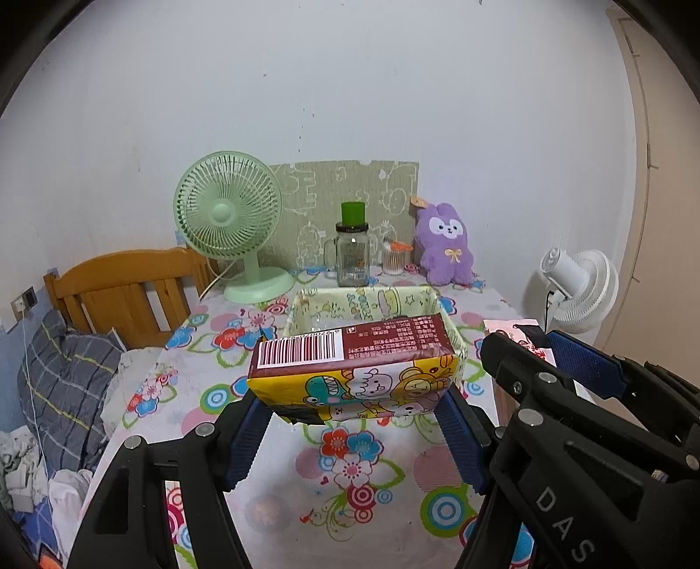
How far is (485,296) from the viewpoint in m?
0.562

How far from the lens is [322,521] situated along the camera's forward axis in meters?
0.189

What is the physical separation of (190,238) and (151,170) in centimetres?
36.3

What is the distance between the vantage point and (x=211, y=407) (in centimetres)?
30.6

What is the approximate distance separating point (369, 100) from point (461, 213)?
1.291 ft

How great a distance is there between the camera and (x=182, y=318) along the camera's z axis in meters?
0.727

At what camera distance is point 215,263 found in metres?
0.678

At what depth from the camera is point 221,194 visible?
398mm

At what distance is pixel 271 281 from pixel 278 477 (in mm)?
450

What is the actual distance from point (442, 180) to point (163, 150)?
0.771 metres

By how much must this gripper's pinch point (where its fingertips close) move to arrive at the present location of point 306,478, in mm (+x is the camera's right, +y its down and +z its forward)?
(-48, 141, 100)

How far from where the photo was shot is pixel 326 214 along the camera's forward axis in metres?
0.660

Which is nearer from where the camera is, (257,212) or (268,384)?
(268,384)

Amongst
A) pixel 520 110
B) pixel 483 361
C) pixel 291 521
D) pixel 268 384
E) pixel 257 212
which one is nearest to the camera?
pixel 268 384

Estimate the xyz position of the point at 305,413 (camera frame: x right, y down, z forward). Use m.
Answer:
(-0.020, 0.044, 0.104)

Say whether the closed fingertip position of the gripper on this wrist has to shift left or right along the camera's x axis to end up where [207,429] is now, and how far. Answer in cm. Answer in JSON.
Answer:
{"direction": "left", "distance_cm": 4.6}

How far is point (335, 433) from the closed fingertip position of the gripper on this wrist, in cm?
18.8

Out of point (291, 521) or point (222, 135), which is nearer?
point (291, 521)

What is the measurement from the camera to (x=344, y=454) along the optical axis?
258 mm

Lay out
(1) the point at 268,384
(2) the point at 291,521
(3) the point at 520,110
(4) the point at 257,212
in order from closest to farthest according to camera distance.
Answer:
1. (1) the point at 268,384
2. (2) the point at 291,521
3. (4) the point at 257,212
4. (3) the point at 520,110

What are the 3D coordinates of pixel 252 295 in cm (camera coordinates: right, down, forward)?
(-21.8, -2.2, 55.7)

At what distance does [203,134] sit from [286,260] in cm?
43.0

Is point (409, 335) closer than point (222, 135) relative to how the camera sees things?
Yes

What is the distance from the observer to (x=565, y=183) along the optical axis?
2.067 feet

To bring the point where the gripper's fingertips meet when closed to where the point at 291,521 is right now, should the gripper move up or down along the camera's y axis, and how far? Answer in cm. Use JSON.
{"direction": "down", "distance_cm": 16.6}

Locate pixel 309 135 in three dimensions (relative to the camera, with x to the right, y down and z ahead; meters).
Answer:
(-0.106, -0.416, 0.556)

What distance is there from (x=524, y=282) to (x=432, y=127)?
594 millimetres
